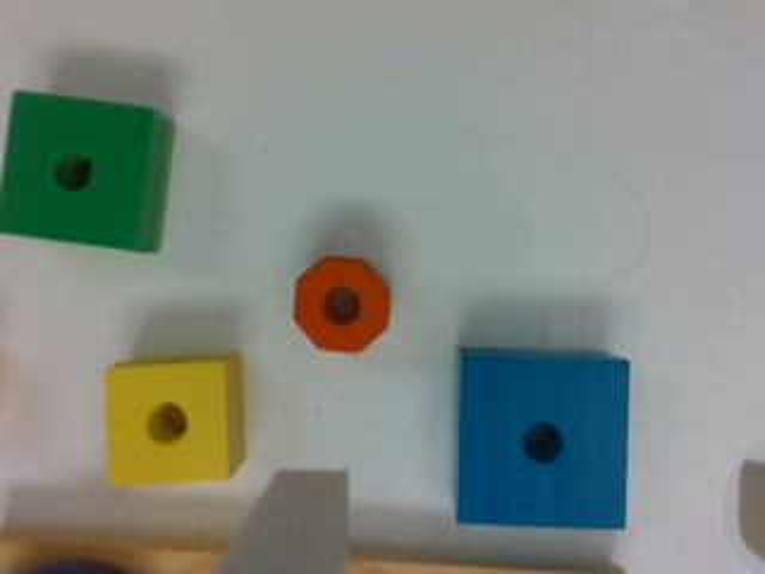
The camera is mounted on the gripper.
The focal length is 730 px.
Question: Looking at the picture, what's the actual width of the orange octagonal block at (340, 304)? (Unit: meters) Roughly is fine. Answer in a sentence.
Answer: I'd estimate 0.04 m.

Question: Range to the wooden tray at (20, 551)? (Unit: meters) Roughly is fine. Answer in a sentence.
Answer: That's 0.33 m.

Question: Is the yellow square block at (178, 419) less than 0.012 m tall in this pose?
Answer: no

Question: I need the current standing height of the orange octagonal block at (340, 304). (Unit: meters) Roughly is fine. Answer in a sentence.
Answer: It's 0.03 m tall.

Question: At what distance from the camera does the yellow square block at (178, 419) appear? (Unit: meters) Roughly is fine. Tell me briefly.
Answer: Estimated at 0.33 m.

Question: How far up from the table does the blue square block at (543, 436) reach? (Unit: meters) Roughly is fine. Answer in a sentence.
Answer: It stands 0.03 m high.

